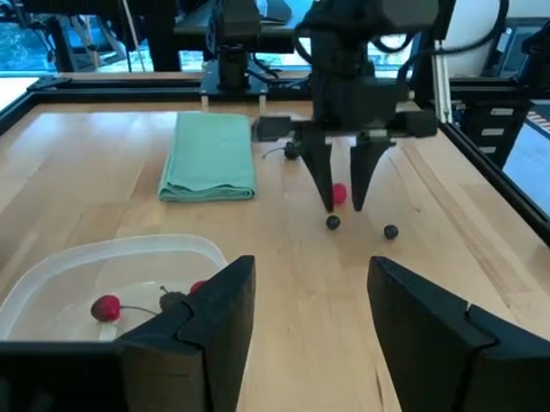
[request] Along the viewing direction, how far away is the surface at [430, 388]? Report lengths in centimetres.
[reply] Approximately 7.1 centimetres.
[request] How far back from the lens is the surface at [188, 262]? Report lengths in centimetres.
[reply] Roughly 33.8 centimetres from the viewpoint.
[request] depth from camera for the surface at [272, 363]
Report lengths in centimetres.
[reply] Close to 28.0 centimetres.
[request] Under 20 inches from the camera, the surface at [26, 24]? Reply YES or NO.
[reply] NO
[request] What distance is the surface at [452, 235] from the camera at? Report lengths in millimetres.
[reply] 409 millimetres from the camera.
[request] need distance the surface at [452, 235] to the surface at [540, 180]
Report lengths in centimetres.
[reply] Around 214.4 centimetres.
